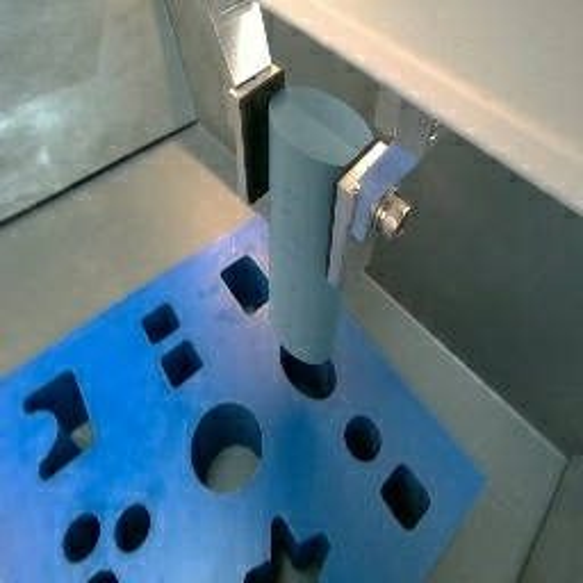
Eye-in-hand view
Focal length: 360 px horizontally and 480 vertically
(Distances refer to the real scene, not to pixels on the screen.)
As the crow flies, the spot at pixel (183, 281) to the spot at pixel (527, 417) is 28.1 cm.
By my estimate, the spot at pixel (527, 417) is 27.5 cm from the camera.
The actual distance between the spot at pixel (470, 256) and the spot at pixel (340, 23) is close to 23.5 cm.
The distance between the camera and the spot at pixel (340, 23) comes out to 8.4 cm.
